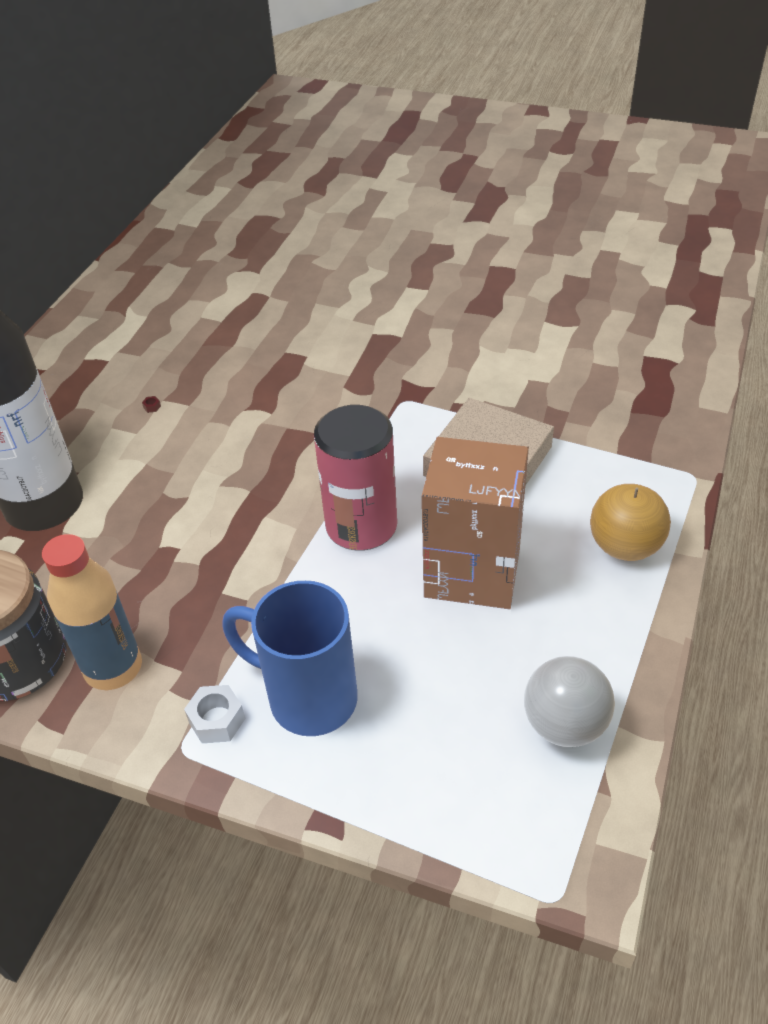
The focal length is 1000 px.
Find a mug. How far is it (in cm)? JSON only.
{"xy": [301, 680], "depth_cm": 71.3}
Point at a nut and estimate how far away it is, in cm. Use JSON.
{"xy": [209, 702], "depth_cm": 78.3}
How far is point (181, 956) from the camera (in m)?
1.47
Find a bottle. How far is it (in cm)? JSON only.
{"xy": [90, 614], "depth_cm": 73.8}
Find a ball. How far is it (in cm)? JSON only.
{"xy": [569, 701], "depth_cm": 71.1}
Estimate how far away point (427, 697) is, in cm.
78.9
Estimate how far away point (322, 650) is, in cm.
69.7
